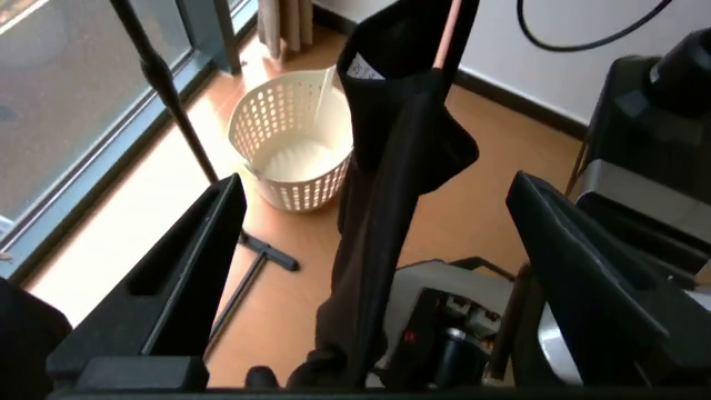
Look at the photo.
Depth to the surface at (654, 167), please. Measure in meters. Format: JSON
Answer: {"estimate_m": 0.43}
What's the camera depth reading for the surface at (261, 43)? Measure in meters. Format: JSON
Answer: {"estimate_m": 1.59}
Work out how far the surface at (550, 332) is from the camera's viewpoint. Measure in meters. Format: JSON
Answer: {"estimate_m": 0.36}
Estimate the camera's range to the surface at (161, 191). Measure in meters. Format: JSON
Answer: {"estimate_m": 1.25}
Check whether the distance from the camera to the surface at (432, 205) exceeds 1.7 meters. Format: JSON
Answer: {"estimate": false}
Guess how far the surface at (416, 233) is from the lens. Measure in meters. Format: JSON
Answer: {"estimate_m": 1.29}
